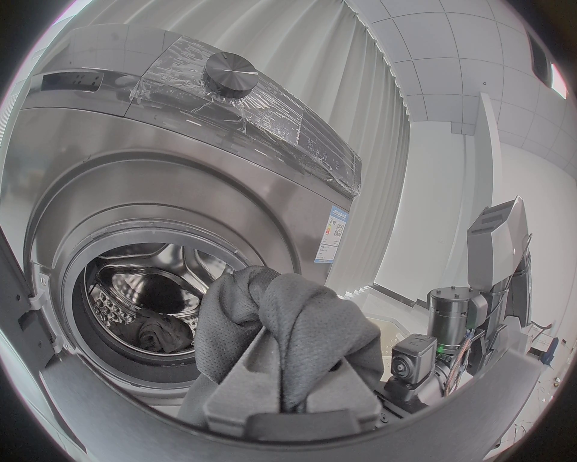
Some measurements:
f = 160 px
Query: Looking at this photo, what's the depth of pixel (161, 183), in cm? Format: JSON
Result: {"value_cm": 12.4}
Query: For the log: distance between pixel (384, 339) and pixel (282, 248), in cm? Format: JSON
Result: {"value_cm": 78.1}
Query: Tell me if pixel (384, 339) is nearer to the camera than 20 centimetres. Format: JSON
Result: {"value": false}
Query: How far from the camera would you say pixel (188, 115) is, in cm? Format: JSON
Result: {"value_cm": 11.0}
